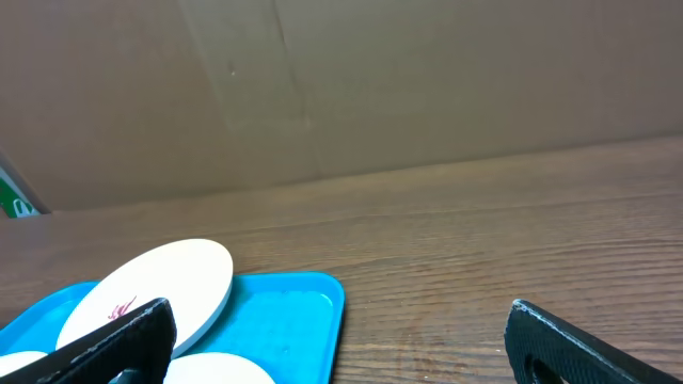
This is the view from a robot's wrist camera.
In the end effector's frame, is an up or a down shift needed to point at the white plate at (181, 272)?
Down.
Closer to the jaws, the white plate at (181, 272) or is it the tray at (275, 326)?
The tray.
